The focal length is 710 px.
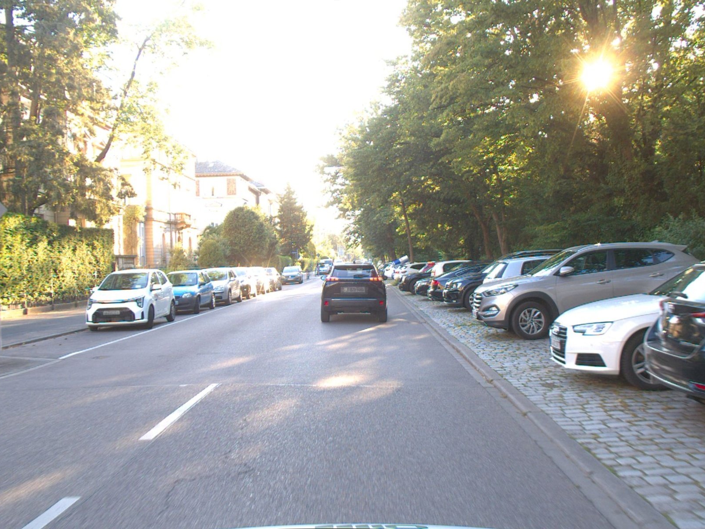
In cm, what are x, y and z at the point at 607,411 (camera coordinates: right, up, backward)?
(258, -142, -727)

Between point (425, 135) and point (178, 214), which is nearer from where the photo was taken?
point (425, 135)

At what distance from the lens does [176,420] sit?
22.9 ft

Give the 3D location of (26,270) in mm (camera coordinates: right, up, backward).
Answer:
(-11035, -176, -23770)

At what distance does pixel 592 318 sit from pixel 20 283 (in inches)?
801

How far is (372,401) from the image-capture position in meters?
8.13

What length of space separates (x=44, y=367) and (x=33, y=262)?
14.1m

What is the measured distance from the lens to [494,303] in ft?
44.9

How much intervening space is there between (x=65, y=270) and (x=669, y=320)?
80.1ft

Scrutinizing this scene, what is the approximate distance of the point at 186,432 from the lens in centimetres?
653

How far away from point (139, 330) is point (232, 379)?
31.0 ft

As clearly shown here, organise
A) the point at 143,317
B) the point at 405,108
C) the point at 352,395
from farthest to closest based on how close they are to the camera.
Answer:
the point at 405,108
the point at 143,317
the point at 352,395

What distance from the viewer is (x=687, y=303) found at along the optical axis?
6.59m

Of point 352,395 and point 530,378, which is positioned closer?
point 352,395

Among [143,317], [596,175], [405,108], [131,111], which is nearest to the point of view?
[143,317]

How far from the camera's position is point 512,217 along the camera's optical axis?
38526 millimetres

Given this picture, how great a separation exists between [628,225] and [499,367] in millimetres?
15583

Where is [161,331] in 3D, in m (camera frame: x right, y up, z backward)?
(-4.80, -1.59, -17.73)

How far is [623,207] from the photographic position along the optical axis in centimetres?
2451

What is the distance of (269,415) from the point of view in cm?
727

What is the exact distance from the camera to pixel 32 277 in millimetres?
24349

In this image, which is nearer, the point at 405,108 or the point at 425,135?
the point at 425,135

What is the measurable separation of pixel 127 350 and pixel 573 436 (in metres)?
9.63
